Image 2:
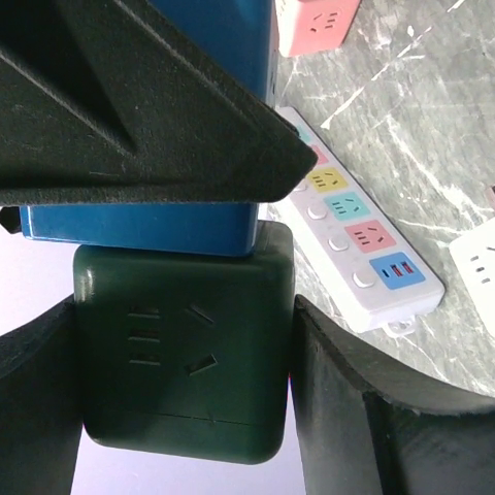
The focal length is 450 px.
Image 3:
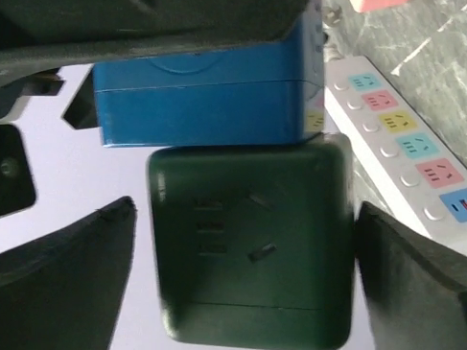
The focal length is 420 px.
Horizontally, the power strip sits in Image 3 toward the right.
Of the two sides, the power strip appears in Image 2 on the right.
